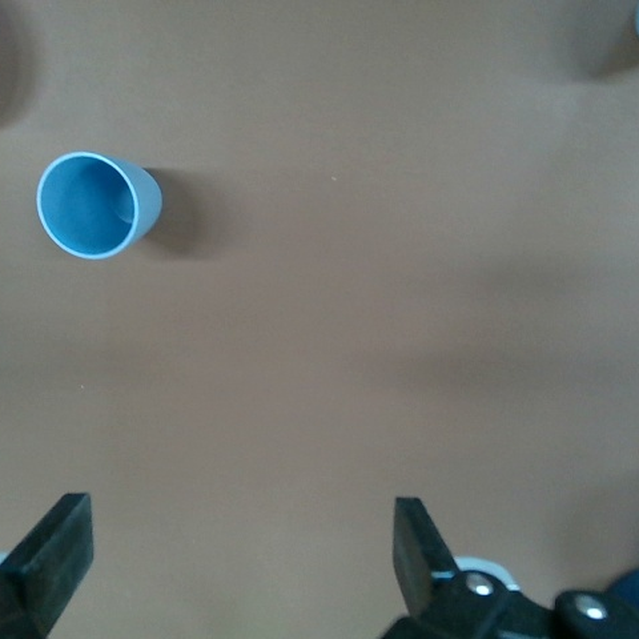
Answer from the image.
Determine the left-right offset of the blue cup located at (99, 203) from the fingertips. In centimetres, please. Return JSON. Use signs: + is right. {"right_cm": -15.2}
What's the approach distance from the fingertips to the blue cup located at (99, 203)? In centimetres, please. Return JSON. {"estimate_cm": 32.1}
